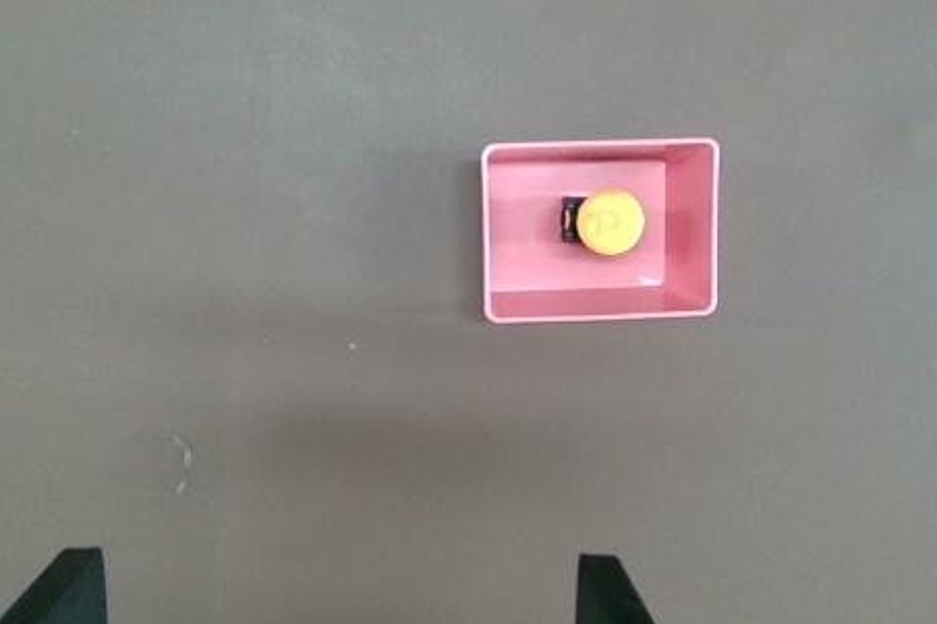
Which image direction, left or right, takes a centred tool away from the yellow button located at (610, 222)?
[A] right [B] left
[B] left

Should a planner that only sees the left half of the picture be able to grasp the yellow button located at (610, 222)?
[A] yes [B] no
[B] no

